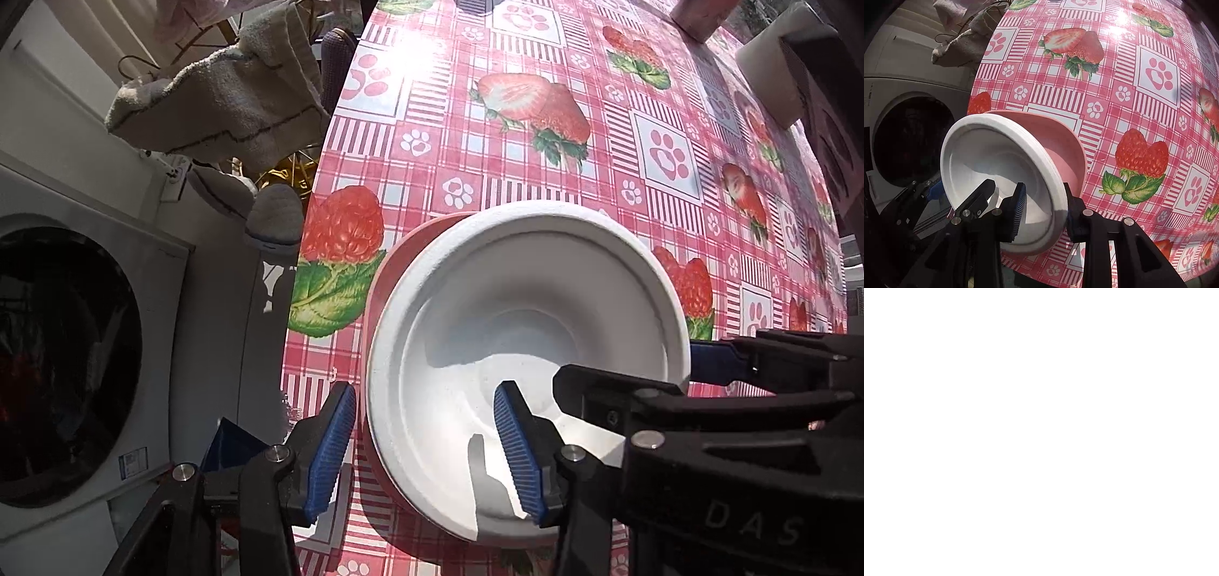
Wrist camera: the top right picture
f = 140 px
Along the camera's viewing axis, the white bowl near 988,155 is thirteen centimetres out.
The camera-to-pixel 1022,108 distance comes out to seventeen centimetres.
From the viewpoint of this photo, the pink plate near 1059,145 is fifteen centimetres away.
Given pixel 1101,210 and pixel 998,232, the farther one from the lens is pixel 1101,210.
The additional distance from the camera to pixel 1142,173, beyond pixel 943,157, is two centimetres.
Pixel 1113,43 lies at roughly twelve centimetres from the camera.
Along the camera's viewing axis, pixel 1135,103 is thirteen centimetres out.
